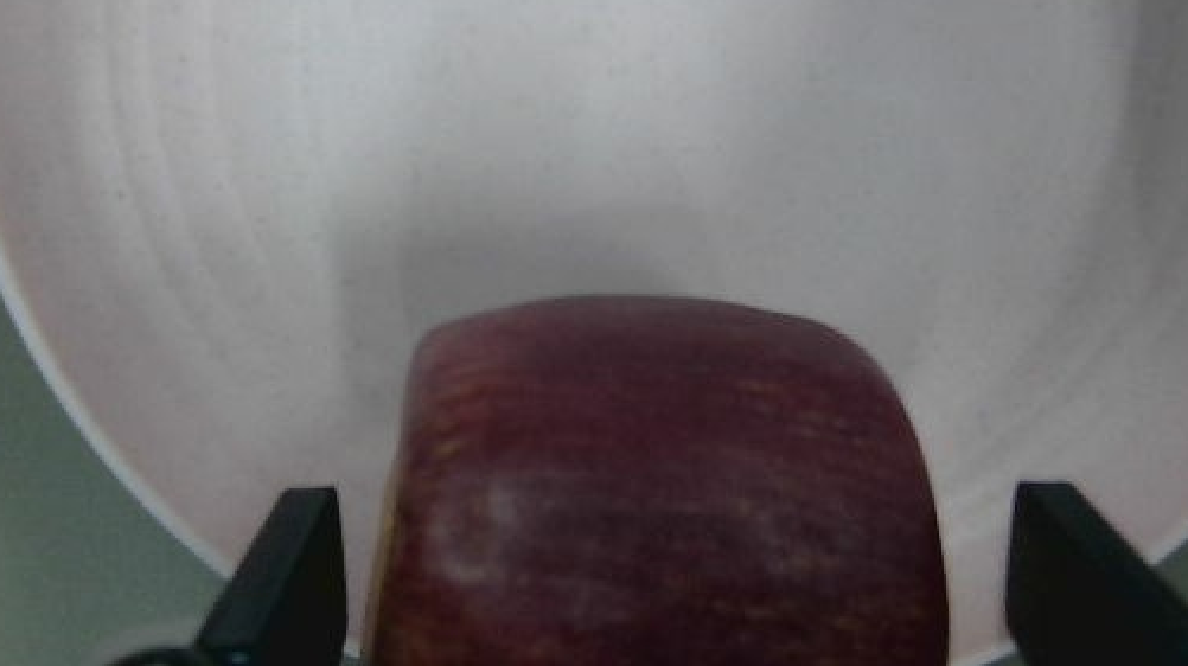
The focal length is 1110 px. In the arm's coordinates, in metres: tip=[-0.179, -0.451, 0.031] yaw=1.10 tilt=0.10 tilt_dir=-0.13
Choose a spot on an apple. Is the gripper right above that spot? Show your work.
Apple: pixel (660, 596)
Where the gripper would land: (672, 516)
Gap right in the picture ≈ -0.005 m
Gap up in the picture ≈ 0.017 m (as if seen from straight overhead; perspective puts the point's pixel below the landing spot)
Picture right, in the arm's axes = (cos(yaw), sin(yaw)) = (cos(1.10), sin(1.10)) = (0.454, 0.891)
Picture up, in the arm's axes = (-sin(yaw), cos(yaw)) = (-0.891, 0.454)
Move = gap right · picture right + gap up · picture up = -0.005 · (0.454, 0.891) + 0.017 · (-0.891, 0.454) = (-0.017, 0.003) m
Goal = tip + move = (-0.179, -0.451) + (-0.017, 0.003) = (-0.196, -0.448) m
Length of the move = √((-0.017)² + 0.003²) = 0.017 m
Lined up (within 0.02 m)? 0.017 < 0.02, so yes
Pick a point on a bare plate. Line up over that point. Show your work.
Bare plate: pixel (380, 13)
Where the gripper would land: (672, 516)
Gap right in the picture ≈ -0.041 m
Gap up in the picture ≈ 0.070 m
Picture right, in the arm's axes = (cos(yaw), sin(yaw)) = (cos(1.10), sin(1.10)) = (0.454, 0.891)
Picture up, in the arm's axes = (-sin(yaw), cos(yaw)) = (-0.891, 0.454)
Move = gap right · picture right + gap up · picture up = -0.041 · (0.454, 0.891) + 0.070 · (-0.891, 0.454) = (-0.081, -0.005) m
Goal = tip + move = (-0.179, -0.451) + (-0.081, -0.005) = (-0.260, -0.456) m
Length of the move = √((-0.081)² + (-0.005)²) = 0.081 m
Lined up before the move (within 0.02 m)? 0.081 ≥ 0.02, so no
